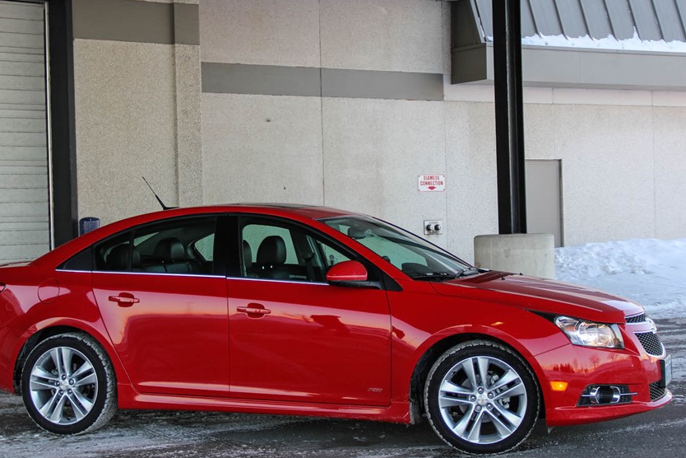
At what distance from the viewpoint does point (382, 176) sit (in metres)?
17.9

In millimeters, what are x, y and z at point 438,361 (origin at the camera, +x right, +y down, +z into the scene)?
(602, 830, 5847)

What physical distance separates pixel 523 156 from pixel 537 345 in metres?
7.26

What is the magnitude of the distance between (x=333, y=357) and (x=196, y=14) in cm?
730

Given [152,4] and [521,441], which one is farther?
[152,4]

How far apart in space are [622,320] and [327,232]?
6.60ft

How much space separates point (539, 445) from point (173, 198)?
7097 mm

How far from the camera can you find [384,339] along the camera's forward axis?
5949 mm

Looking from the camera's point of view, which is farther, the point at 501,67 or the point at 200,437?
the point at 501,67

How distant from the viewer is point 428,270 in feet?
21.1

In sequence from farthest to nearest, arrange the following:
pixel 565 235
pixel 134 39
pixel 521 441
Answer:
pixel 565 235
pixel 134 39
pixel 521 441

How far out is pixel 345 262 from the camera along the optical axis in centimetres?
604

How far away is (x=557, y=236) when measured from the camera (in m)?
19.9

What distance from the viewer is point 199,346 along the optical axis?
633 centimetres

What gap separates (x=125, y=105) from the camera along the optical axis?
11724 mm

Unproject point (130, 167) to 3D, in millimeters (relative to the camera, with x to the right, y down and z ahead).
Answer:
(-2700, -778, 11717)

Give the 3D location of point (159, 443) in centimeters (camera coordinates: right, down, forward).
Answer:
(-126, 147, 635)

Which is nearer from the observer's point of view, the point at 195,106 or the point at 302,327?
the point at 302,327

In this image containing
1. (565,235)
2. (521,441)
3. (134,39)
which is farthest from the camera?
(565,235)

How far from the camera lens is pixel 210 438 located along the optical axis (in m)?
6.47

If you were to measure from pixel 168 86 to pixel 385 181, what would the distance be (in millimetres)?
6813

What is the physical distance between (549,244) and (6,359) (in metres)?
7.66

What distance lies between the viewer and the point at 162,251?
21.9ft
